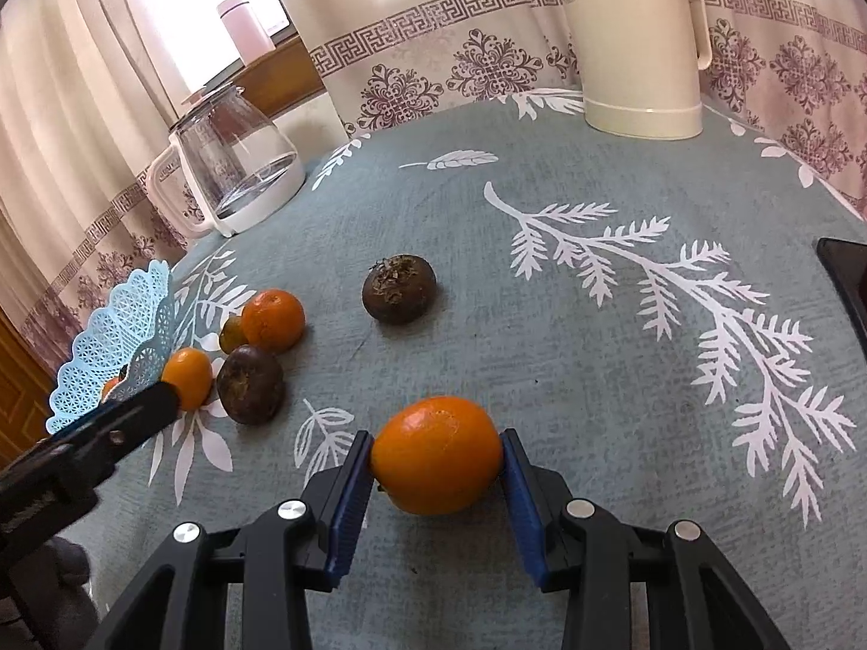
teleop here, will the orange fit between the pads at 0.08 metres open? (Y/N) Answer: Y
